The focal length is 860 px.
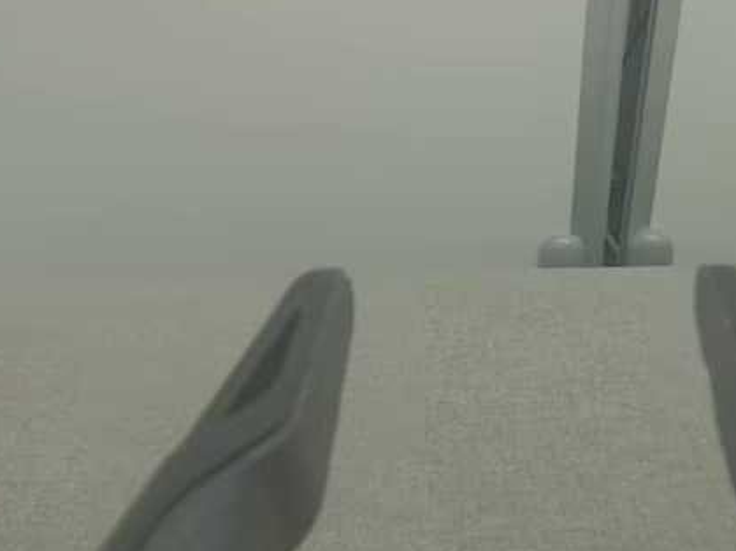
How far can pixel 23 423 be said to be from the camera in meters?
0.331

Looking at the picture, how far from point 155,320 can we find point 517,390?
0.161m

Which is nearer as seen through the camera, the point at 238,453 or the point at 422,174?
the point at 238,453

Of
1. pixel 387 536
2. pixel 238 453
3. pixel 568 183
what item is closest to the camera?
pixel 238 453

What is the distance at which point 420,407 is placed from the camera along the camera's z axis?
1.047 feet

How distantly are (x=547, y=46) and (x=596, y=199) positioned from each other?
13.8 centimetres

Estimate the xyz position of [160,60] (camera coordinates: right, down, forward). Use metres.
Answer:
(-0.146, -0.153, 0.639)

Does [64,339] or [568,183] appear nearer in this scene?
[64,339]

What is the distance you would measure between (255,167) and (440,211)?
14.4 cm

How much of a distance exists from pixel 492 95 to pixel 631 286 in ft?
0.908

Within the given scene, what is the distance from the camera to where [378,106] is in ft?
2.118

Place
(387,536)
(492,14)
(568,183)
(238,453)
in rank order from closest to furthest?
(238,453)
(387,536)
(492,14)
(568,183)

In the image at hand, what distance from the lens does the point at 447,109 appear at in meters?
0.643

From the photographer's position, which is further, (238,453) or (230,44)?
(230,44)

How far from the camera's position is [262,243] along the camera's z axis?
0.715 m

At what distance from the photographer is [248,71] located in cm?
63.9

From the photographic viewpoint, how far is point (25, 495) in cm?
29.7

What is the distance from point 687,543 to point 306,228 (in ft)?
1.604

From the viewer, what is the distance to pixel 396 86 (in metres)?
0.637

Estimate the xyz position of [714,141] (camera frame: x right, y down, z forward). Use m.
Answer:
(0.270, -0.104, 0.650)

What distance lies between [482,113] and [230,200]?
0.669ft

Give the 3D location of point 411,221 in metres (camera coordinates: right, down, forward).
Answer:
(0.034, -0.043, 0.698)

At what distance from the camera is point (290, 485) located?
0.087 meters
